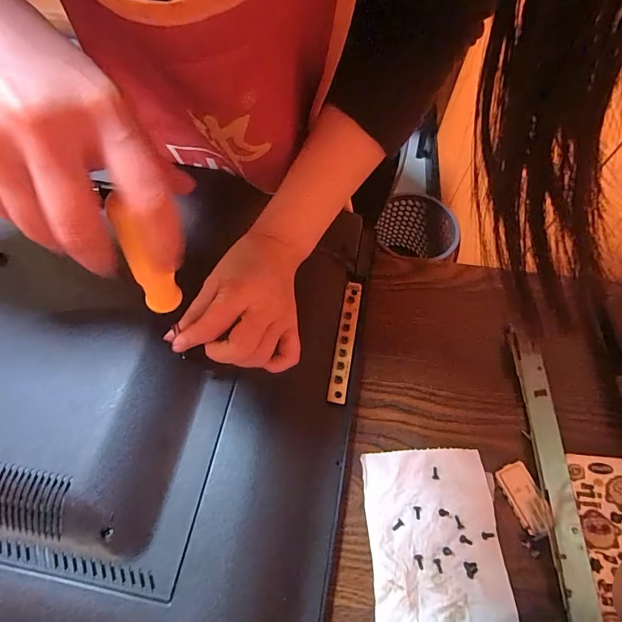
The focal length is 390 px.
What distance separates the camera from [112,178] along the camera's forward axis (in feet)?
0.498

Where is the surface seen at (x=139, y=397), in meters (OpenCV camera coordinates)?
(-0.127, 0.064, 0.288)

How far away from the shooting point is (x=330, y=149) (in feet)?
0.929

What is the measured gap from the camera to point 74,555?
0.823ft

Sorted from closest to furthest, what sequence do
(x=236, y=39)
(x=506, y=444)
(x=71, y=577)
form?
(x=236, y=39)
(x=71, y=577)
(x=506, y=444)

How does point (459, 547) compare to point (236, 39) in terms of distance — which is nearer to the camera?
point (236, 39)

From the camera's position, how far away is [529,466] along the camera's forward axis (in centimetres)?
31.8

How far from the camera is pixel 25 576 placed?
24.7 centimetres

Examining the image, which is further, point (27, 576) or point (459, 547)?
point (459, 547)

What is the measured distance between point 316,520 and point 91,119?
281 mm

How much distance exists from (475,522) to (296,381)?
177mm

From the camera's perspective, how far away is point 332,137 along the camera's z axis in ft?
0.918

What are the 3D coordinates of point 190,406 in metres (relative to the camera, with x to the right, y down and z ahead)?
(-0.092, 0.073, 0.296)

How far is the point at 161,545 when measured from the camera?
254 millimetres

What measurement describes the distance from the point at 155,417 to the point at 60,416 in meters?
0.062

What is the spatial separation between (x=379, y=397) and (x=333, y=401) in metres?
0.045

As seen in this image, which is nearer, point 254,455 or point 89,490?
point 89,490

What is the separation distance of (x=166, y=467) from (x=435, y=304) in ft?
0.944

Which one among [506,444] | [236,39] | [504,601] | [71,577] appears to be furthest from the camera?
[506,444]

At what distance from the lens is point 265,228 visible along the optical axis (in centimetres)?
29.6

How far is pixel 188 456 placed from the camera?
279mm

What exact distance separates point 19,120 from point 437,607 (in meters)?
0.362

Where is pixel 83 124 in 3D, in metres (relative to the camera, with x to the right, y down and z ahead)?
(-0.082, -0.067, 0.140)
